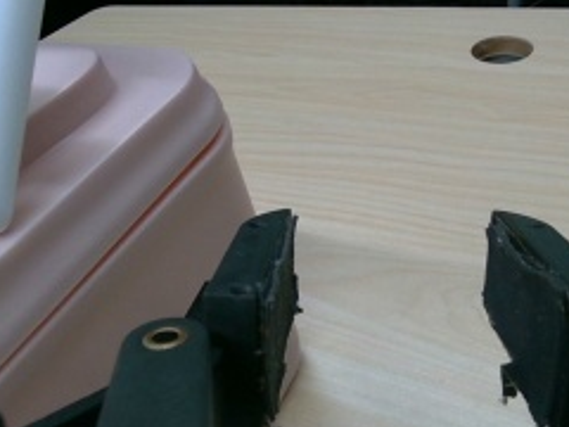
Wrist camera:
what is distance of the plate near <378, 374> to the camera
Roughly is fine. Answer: not in view
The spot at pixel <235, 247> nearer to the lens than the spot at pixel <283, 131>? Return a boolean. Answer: true
